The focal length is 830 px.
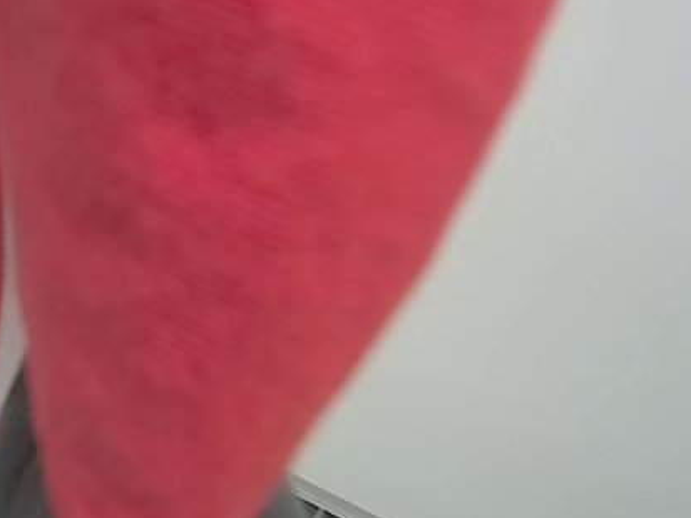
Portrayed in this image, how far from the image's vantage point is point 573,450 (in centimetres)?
63.6

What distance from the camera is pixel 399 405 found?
659 mm

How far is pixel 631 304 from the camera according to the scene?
0.58 meters

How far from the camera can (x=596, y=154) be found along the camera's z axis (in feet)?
1.79

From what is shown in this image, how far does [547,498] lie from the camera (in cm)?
65.8

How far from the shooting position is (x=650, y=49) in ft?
1.69

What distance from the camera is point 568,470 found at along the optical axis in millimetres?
644

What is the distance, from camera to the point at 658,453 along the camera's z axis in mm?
619

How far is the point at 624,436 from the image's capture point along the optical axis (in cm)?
62.0
